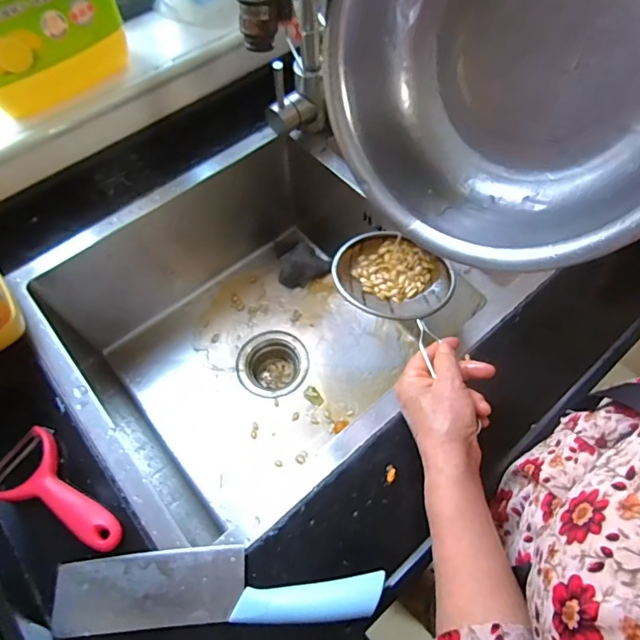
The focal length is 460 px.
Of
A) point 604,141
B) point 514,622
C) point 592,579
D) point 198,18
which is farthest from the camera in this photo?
point 198,18

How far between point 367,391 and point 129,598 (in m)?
0.396

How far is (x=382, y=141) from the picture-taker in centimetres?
47.8

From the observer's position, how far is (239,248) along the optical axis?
2.605 feet

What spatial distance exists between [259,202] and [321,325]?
226mm

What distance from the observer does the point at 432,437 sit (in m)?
0.372

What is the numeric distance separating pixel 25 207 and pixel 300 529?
50.5cm

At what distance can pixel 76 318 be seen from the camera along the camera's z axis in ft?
2.028

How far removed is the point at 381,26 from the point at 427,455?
16.19 inches

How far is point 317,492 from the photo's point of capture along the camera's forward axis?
0.427m

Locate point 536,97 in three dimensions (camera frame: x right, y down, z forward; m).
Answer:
(0.206, -0.212, 0.436)

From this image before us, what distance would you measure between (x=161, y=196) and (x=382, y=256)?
0.302m

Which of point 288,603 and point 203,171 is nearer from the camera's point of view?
point 288,603

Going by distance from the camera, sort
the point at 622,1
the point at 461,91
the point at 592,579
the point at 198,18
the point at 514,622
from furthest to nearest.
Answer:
the point at 198,18
the point at 461,91
the point at 622,1
the point at 514,622
the point at 592,579

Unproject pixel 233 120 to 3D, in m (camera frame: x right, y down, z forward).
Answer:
(-0.123, -0.285, 0.661)

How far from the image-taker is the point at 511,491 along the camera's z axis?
0.403 m

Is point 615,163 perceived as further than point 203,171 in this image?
No

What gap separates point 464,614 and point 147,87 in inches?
25.49

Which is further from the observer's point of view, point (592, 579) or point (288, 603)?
point (288, 603)

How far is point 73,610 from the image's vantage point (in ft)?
1.274

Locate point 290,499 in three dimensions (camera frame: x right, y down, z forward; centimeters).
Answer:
(-3.9, 24.0, 61.6)

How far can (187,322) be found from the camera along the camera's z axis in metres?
0.744

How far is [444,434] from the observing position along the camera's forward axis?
14.49 inches
